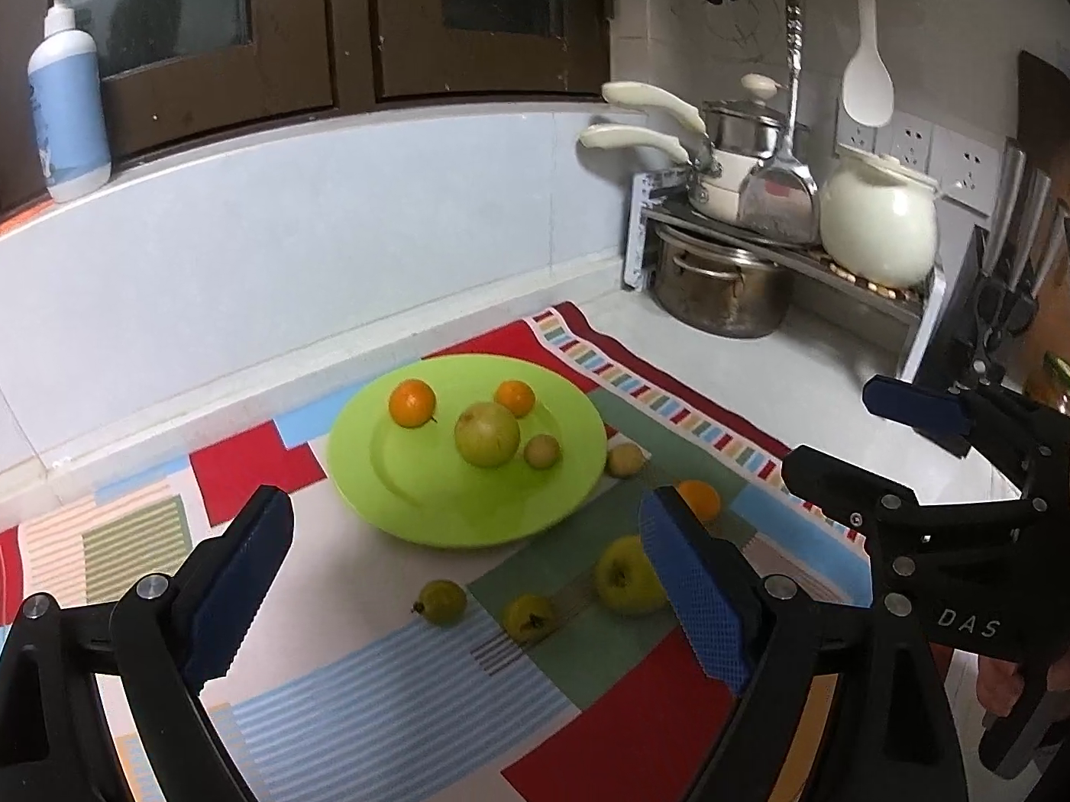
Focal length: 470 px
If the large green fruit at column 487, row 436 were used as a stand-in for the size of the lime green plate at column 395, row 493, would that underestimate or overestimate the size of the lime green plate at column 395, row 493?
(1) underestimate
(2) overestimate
(1)
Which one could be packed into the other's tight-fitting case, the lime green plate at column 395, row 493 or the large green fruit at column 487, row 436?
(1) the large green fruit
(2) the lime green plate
(1)
